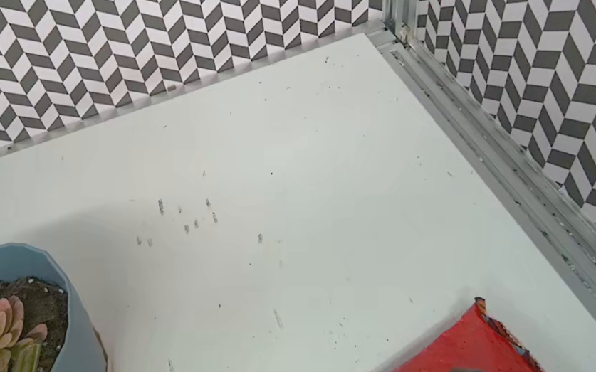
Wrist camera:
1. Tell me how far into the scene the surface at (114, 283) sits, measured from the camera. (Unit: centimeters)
44.3 centimeters.
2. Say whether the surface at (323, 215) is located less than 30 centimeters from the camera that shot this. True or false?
False.
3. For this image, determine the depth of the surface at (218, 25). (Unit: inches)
23.6 inches.
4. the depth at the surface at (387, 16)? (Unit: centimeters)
67.6 centimeters.
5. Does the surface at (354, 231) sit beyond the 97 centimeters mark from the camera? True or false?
False.
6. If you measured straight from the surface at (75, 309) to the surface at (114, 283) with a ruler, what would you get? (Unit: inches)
5.3 inches.
